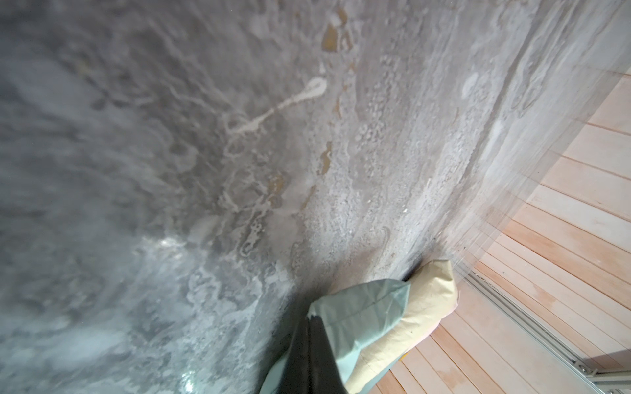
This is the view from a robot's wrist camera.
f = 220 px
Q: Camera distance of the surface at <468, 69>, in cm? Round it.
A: 10 cm, roughly.
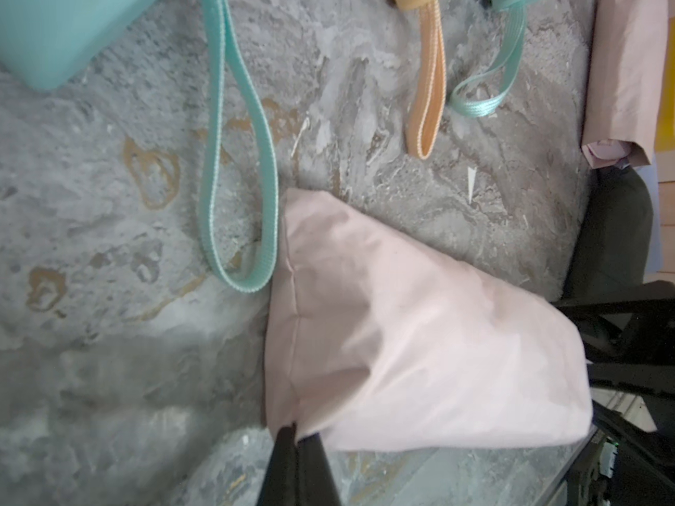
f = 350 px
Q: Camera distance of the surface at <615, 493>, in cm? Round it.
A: 38 cm, roughly.
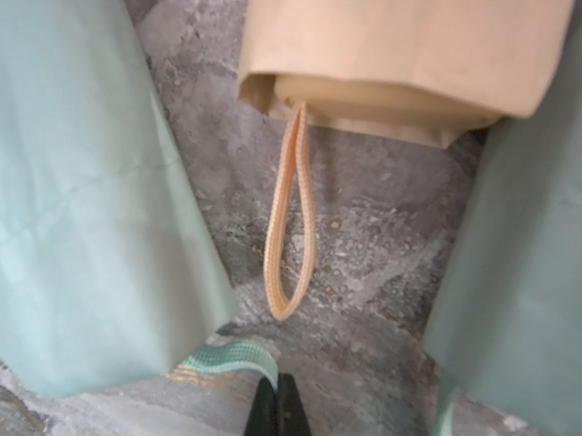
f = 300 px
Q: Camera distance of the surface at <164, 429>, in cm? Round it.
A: 10 cm, roughly.
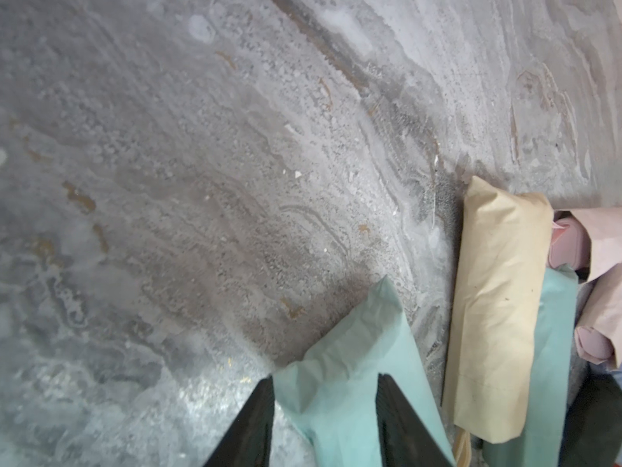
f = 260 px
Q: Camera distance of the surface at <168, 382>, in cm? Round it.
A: 11 cm, roughly.
